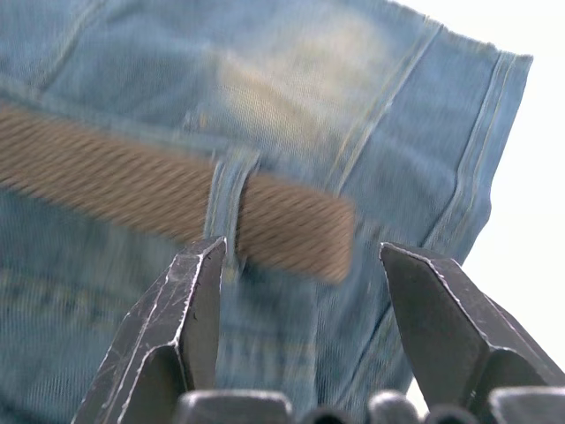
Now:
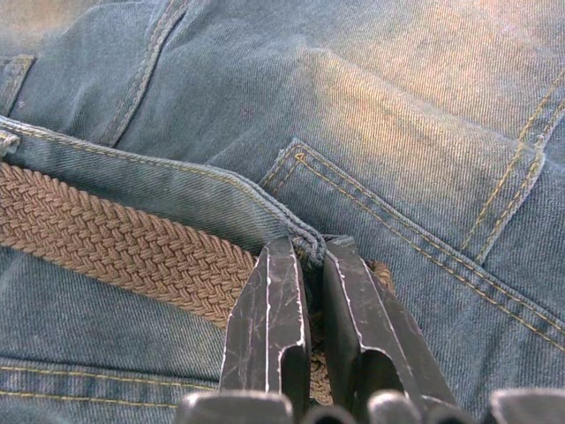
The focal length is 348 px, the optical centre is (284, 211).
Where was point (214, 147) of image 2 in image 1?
[129, 104]
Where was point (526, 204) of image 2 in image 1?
[363, 154]
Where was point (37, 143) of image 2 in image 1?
out of view
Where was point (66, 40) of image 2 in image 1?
out of view
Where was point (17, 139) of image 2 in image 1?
out of view
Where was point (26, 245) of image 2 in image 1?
out of view
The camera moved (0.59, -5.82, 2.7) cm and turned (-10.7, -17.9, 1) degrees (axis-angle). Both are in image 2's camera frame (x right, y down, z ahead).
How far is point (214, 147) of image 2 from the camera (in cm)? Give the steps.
Same point in image 1: (129, 104)
Lens distortion: small
Without the rotation = (129, 104) rotated by (10.7, 17.9, -1) degrees = (238, 42)
Parallax in y = 42 − 147 = -105 px
Pixels from centre = 42 − 211 = -169 px
Depth = (focal length × move down − pixels from centre × move ahead) ÷ parallax = (348 × (-5.82) − (-169) × 2.7) ÷ (-105) = (-2025.36 − (-456.3)) ÷ (-105) = -1569.06 ÷ (-105) = 14.9 cm
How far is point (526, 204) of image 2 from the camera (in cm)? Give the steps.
Same point in image 1: (363, 154)
Lens distortion: small
Without the rotation = (363, 154) rotated by (10.7, 17.9, -1) degrees = (497, 68)
Parallax in y = 68 − 204 = -136 px
Pixels from centre = 68 − 211 = -143 px
Depth = (focal length × move down − pixels from centre × move ahead) ÷ parallax = (348 × (-5.82) − (-143) × 2.7) ÷ (-136) = (-2025.36 − (-386.1)) ÷ (-136) = -1639.26 ÷ (-136) = 12.1 cm
